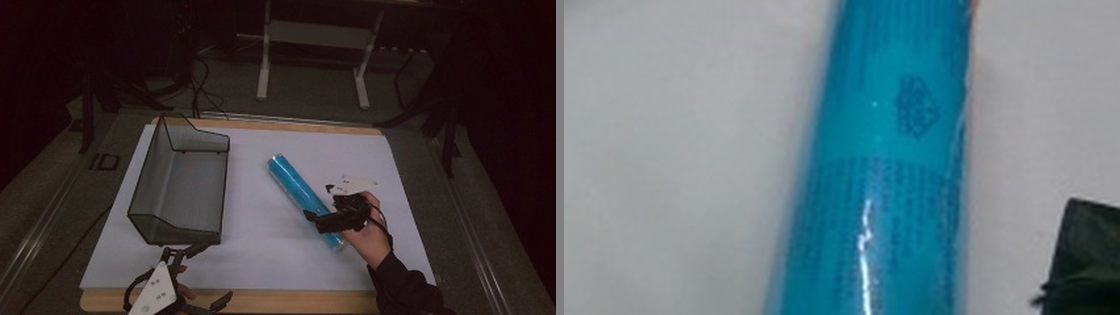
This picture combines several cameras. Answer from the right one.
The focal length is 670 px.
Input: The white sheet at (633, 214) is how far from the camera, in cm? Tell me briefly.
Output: In this image, the depth of the white sheet at (633, 214) is roughly 24.2 cm.
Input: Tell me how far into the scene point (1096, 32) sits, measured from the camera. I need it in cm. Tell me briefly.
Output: Point (1096, 32) lies at roughly 36.6 cm from the camera.
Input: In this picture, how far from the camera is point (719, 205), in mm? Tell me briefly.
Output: The estimated depth of point (719, 205) from the camera is 253 mm.
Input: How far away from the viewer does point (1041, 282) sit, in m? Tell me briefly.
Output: From the viewpoint of this photo, point (1041, 282) is 0.265 m away.
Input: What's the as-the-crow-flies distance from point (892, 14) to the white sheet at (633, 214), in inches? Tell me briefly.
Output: The actual distance between point (892, 14) and the white sheet at (633, 214) is close to 4.7 in.
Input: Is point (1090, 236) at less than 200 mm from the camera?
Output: yes
